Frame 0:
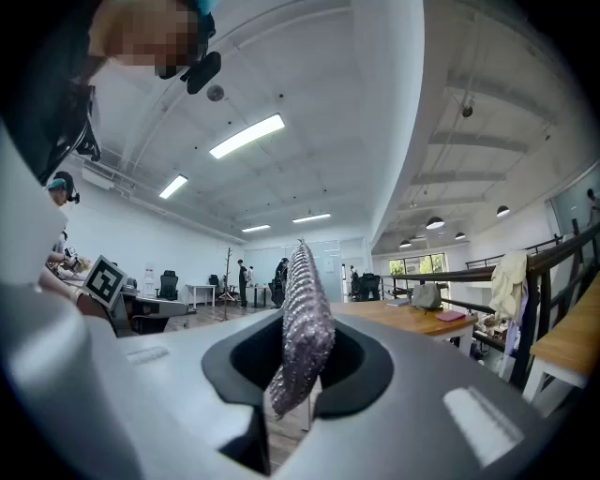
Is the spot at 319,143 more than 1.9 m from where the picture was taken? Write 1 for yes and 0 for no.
1
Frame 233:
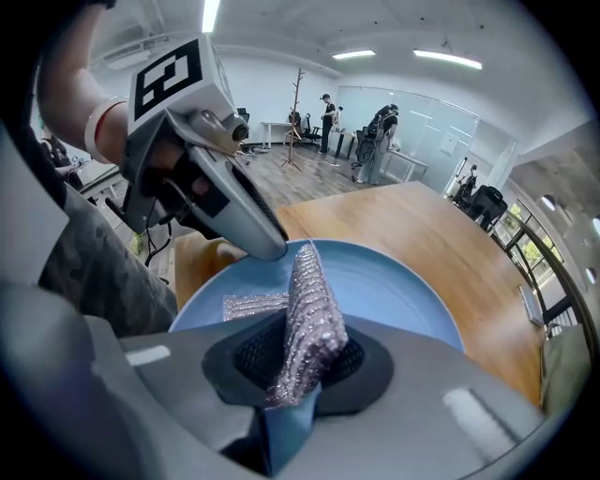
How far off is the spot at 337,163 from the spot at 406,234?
3.71 m
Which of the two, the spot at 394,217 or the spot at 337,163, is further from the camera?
The spot at 337,163
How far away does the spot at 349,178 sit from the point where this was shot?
2.67 m
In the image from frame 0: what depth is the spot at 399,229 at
5.92 m
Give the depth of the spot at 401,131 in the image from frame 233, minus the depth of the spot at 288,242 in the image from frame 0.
-3.08 m
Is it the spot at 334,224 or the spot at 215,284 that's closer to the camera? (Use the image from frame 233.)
The spot at 215,284
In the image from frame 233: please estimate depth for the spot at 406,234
0.24 m
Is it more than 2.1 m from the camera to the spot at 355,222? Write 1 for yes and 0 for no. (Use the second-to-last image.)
1
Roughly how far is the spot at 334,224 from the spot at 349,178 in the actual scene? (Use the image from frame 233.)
2.89 m
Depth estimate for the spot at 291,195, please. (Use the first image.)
4.54 m
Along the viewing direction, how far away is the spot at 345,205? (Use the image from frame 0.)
4.92 m
